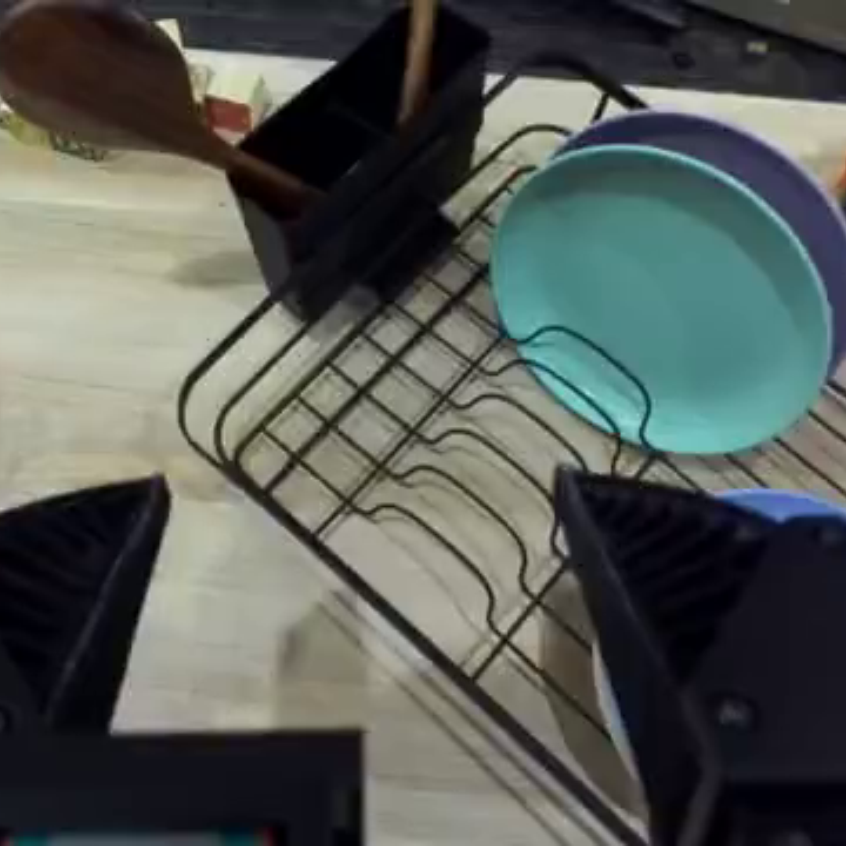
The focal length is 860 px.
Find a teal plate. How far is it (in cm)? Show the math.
Position in the image: (649, 262)
Opposite edges: (501, 220), (822, 381)
Span in pixels = √((822 − 501)² + (381 − 220)²) = 359 px
Real span ≈ 17.3 cm
Depth = focal length × real span ÷ span in pixels = 860 × 17.3 ÷ 359 = 41.4 cm
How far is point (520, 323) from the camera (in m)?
0.49
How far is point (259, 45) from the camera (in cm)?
171.7
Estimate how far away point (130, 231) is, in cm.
54.0
